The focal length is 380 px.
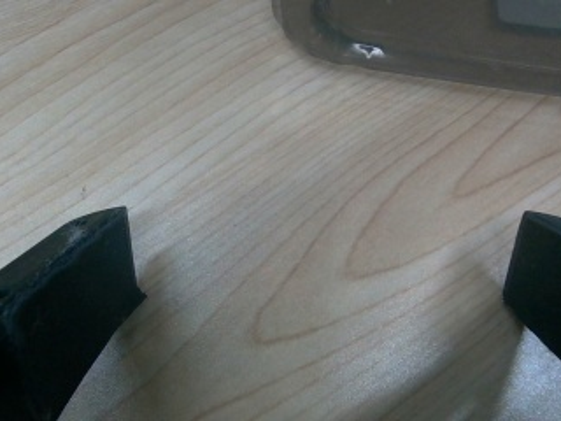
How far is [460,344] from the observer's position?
92 mm

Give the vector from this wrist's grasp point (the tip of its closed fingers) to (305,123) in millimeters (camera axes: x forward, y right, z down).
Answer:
(6, -3, -35)

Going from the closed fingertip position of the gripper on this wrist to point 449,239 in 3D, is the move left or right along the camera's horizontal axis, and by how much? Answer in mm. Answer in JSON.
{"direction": "right", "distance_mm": 35}

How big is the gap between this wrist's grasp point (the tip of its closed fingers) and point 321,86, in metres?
0.050

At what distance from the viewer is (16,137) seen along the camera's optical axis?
0.118m

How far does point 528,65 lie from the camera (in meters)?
0.126

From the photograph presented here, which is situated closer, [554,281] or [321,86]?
[554,281]

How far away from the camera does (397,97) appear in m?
0.124

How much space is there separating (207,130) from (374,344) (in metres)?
0.078

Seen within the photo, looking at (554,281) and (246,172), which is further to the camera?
(246,172)

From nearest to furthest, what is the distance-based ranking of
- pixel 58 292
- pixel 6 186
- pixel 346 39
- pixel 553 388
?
pixel 58 292 → pixel 553 388 → pixel 6 186 → pixel 346 39

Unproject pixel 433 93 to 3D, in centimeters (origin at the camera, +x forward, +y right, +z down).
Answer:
(12.4, 5.0, -3.8)

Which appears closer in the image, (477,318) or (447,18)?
(477,318)

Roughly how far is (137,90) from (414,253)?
0.100m

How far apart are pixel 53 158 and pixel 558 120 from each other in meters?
0.158

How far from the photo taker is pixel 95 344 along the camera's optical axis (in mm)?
73

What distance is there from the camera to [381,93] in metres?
0.124

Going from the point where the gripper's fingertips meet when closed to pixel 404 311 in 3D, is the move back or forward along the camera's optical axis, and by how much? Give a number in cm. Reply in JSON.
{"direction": "back", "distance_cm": 1.8}

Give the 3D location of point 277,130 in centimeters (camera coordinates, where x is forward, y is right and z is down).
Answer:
(11.8, -0.1, -2.5)

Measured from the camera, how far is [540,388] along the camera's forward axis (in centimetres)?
8.7

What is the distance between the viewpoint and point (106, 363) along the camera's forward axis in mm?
91

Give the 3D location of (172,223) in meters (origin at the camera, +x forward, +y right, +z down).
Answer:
(0.106, -0.030, 0.004)

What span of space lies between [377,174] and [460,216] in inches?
1.01

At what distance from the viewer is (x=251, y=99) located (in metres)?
0.123

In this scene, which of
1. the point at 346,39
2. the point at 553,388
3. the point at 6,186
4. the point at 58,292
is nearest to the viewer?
the point at 58,292

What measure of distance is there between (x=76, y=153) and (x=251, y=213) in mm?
57

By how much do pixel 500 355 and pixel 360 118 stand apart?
2.99 inches
